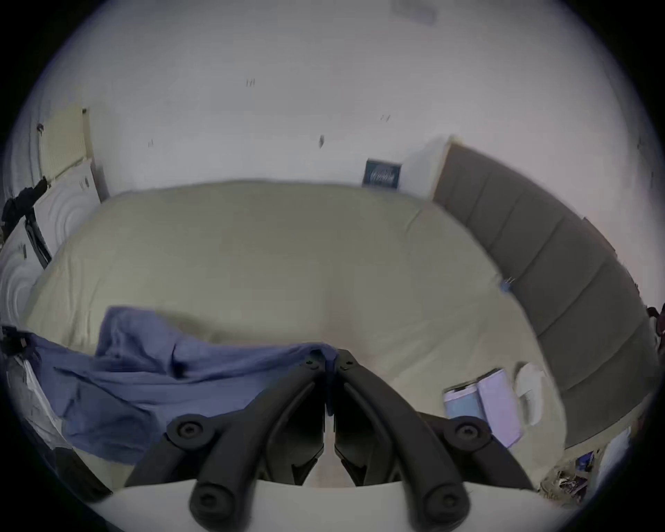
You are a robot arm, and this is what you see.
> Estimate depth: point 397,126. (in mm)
I'd say 708 mm.
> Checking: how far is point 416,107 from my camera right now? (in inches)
Approximately 24.9 in.
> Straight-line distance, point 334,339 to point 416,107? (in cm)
Close to 95.9 cm.
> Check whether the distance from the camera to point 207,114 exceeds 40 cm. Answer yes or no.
Yes.
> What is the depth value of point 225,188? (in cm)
That's 73.2 cm.
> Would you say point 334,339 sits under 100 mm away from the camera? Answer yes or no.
No.
